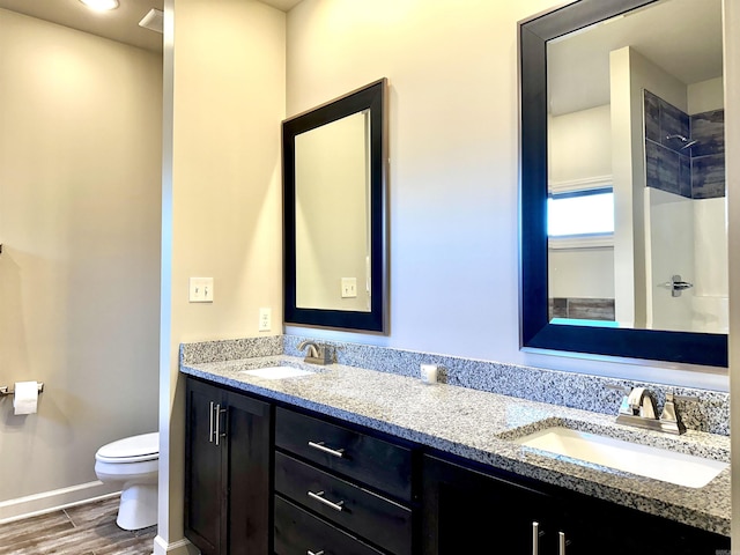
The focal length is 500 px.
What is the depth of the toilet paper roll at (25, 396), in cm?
256.4
